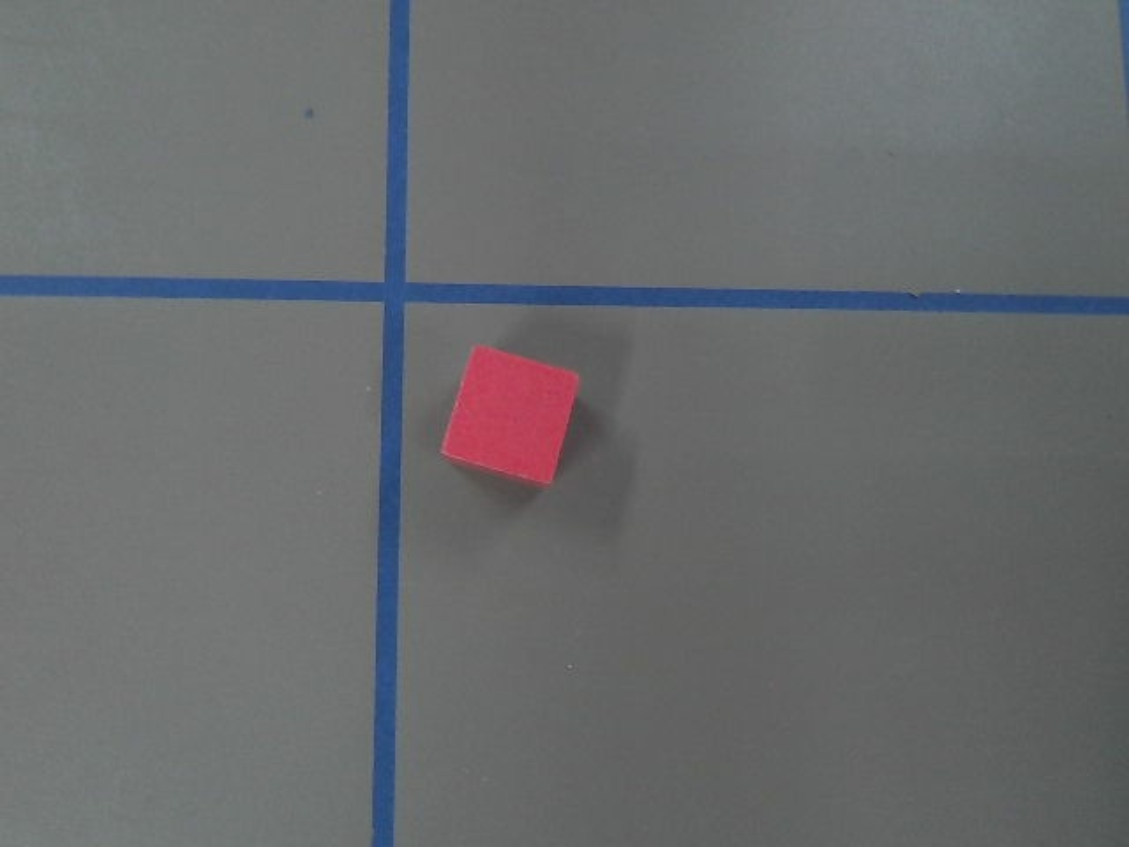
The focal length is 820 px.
Planning a pinch grasp: is the red block narrower than the 0.035 meters finger gap? -> No
